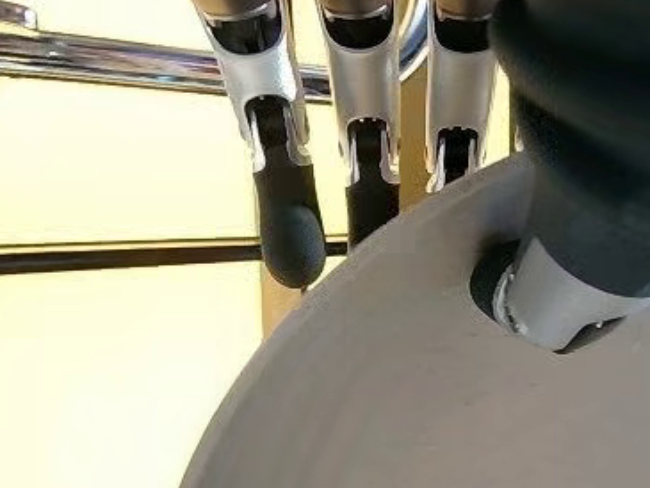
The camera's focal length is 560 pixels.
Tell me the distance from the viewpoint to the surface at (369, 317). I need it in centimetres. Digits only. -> 10.3
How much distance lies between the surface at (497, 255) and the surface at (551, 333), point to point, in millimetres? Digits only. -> 17
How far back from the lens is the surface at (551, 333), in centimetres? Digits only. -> 8.8
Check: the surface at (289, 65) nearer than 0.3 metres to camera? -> yes
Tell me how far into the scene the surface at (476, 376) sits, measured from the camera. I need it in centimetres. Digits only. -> 11.3
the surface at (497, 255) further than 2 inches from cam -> yes
